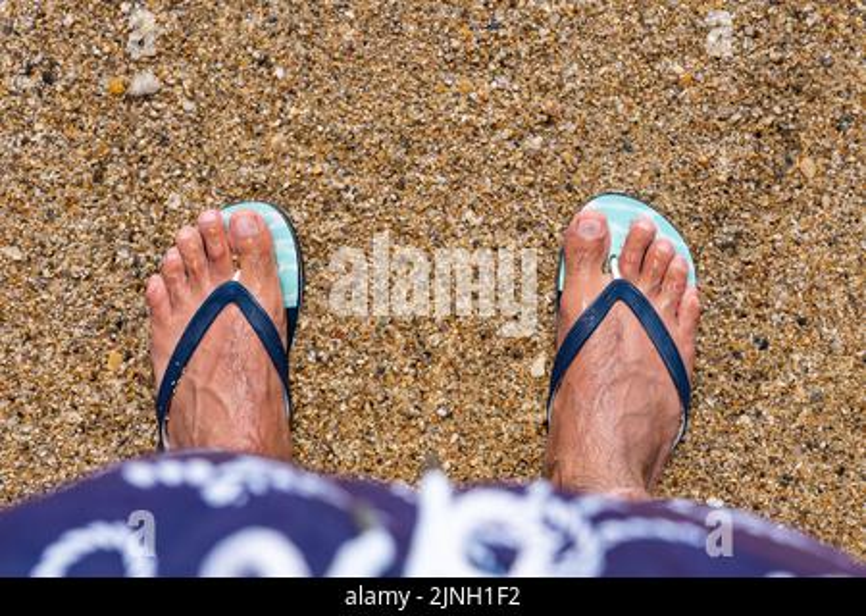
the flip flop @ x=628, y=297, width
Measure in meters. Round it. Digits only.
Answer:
0.10
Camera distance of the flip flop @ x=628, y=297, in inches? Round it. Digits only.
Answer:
43
